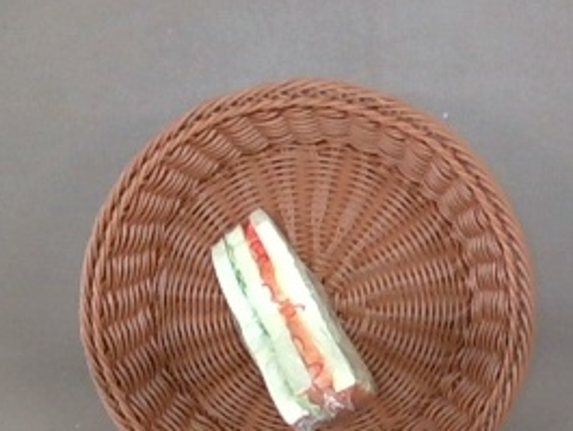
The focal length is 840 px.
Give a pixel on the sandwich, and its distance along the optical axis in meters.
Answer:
(288, 325), 0.499 meters

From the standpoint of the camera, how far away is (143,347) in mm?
580

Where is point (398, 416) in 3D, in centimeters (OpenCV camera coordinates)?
(7.9, 14.2, 57.6)

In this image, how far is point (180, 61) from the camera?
58.9 cm

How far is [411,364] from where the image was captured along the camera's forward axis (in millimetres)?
579

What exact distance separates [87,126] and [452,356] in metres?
0.297

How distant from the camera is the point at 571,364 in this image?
578 millimetres

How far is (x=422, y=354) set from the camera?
1.895 ft

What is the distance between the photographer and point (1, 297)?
60.8 cm

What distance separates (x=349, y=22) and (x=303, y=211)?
12.9 cm

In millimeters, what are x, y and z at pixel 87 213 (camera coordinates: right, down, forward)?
(-137, 0, 600)

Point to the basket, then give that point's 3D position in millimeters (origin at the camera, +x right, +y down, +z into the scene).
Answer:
(150, 371), at (-93, 108, 580)

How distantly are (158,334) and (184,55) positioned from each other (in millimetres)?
191

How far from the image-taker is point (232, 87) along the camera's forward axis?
0.588 metres

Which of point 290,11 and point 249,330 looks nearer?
point 249,330

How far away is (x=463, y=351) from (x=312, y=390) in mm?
143

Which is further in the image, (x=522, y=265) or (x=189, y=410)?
(x=189, y=410)

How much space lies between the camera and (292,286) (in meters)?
0.515

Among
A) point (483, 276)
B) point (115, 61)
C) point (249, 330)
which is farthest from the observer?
point (115, 61)
